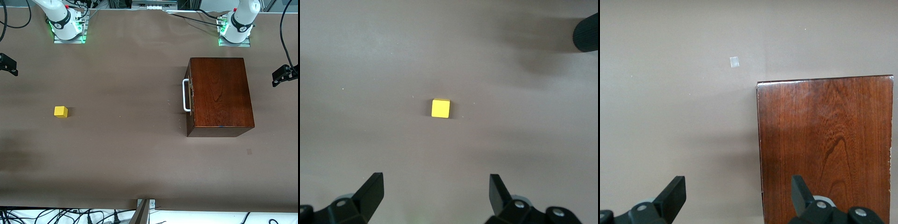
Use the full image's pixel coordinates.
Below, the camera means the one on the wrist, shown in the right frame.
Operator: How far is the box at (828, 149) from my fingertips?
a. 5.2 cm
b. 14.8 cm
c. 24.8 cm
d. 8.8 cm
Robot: c
